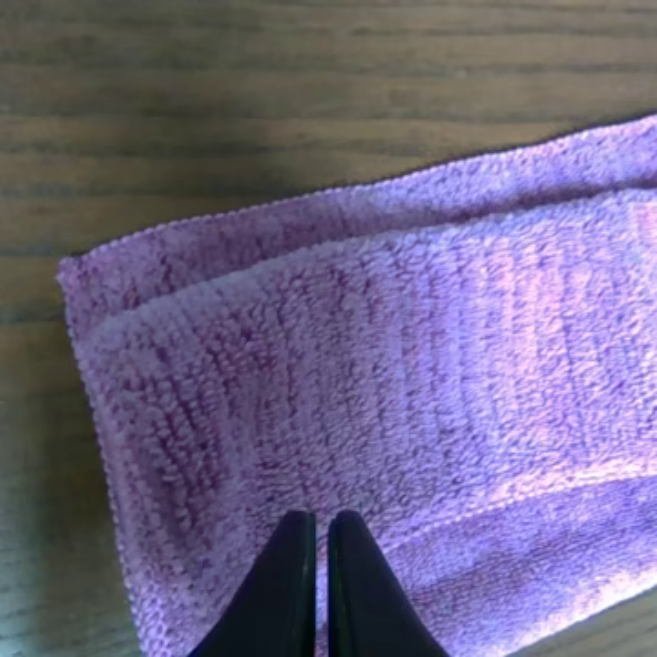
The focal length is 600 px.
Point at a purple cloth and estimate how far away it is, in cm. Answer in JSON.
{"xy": [535, 349], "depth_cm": 14.5}
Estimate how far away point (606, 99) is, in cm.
17.9
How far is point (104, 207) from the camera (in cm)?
13.6
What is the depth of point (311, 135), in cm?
15.2
